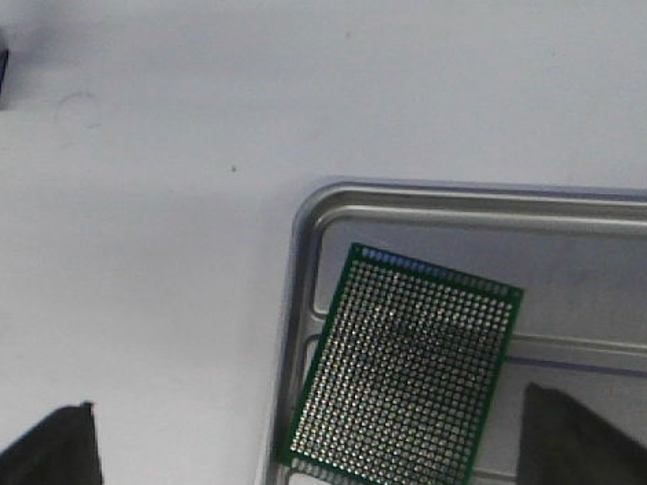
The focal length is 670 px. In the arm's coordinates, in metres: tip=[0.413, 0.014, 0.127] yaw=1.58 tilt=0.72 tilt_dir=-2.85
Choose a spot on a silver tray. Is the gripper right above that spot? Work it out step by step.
Silver tray: at (628, 325)
Spot straight below the gripper: (388, 464)
Error right in the image: about 0.076 m
Error up in the image: about 0.038 m
Image right, in the arm's axes = (cos(yaw), sin(yaw)) = (cos(1.58), sin(1.58)) = (-0.009, 1.000)
Image up, in the arm's axes = (-sin(yaw), cos(yaw)) = (-1.000, -0.009)
Move = error right * image right + error up * image up = 0.076 * (-0.009, 1.000) + 0.038 * (-1.000, -0.009) = (-0.039, 0.076) m
New position = tip + move = (0.413, 0.014) + (-0.039, 0.076) = (0.374, 0.090) m
Length of the move = sqrt((-0.039)^2 + 0.076^2) = 0.085 m
Lined up (within 0.02 m)? 0.085 >= 0.02, so no
